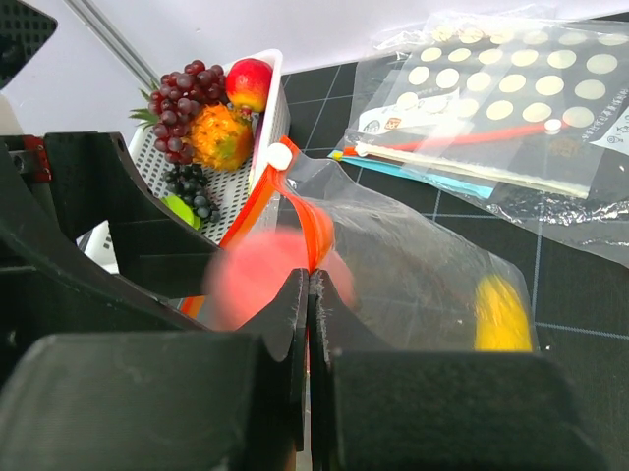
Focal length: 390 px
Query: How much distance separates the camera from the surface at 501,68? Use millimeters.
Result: Approximately 482 millimeters.
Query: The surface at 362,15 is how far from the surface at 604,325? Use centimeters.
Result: Straight line: 53.5 centimeters.
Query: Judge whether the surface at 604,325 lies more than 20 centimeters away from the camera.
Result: Yes.
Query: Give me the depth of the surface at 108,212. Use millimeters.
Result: Estimated at 211 millimeters.
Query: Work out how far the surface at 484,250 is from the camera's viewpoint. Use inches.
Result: Around 15.1 inches.
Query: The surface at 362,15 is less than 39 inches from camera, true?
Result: Yes.
